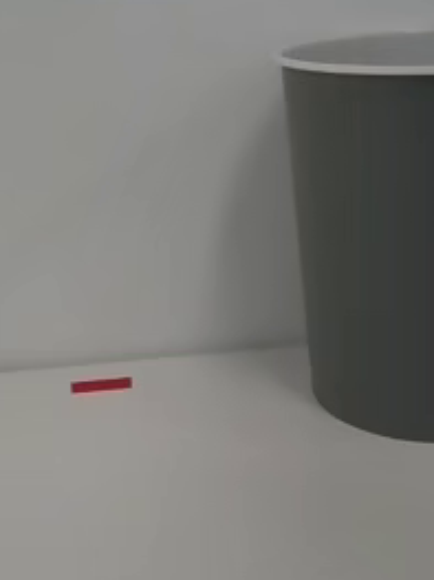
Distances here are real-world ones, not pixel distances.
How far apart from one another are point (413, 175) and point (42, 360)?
0.332 metres

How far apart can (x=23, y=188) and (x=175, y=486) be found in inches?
9.91

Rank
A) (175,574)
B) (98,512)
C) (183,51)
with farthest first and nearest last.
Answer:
(183,51) → (98,512) → (175,574)

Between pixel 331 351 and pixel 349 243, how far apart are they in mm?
85

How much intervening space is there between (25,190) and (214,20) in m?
0.175

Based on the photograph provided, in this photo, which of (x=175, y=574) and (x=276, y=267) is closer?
(x=175, y=574)

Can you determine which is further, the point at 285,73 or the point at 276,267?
the point at 276,267

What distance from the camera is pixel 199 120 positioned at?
0.632 m

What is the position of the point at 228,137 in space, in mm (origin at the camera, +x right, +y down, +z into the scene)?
(7, -107, 638)

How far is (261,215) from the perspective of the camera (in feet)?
2.170

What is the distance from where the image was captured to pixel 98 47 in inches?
23.84

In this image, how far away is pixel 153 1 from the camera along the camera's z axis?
23.75 inches

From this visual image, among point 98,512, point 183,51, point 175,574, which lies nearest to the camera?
point 175,574

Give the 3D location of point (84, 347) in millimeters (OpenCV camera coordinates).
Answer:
(-103, 45, 670)

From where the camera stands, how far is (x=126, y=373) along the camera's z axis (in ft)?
2.166

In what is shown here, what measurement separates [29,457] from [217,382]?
0.523ft

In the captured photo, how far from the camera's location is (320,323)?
56.3 centimetres

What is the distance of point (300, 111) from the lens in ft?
1.667

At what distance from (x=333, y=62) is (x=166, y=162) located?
0.132 meters

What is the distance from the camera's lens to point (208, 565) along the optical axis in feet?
1.405

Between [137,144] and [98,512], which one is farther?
[137,144]

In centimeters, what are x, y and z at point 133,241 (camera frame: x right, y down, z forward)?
(-6.3, -3.5, 65.2)

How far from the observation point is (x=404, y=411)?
0.535 meters
